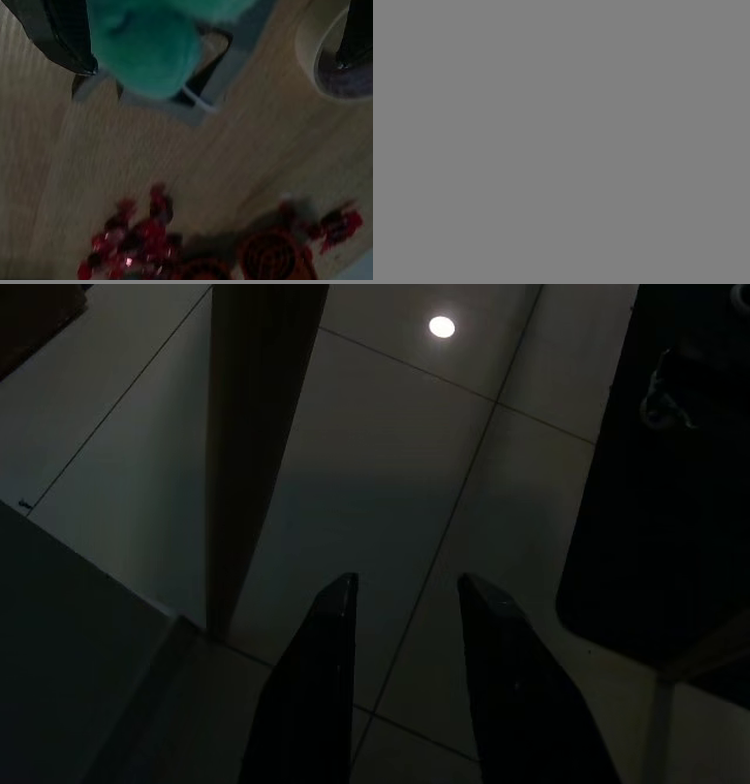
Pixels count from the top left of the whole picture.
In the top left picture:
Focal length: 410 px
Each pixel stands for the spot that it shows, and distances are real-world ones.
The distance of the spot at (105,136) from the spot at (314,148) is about 0.168 m.
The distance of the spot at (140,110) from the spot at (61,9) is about 0.164 m.
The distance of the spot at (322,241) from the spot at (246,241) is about 0.116 m.
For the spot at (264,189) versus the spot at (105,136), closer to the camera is the spot at (105,136).
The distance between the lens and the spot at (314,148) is 0.324 m.
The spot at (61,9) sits 0.078 m from the camera.
